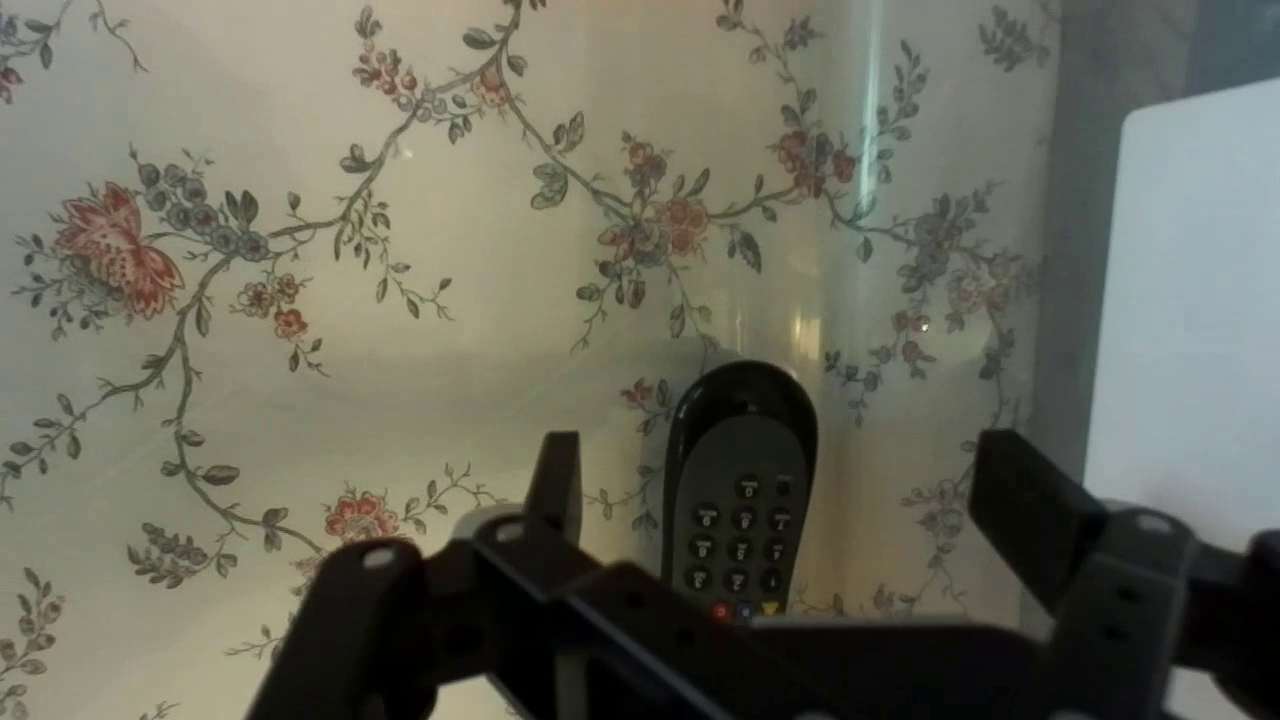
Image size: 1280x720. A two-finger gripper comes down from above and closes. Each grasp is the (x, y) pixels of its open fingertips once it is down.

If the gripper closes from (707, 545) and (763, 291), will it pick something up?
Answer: No

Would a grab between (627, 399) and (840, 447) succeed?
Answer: Yes

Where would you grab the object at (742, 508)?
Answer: [[629, 458], [820, 482]]

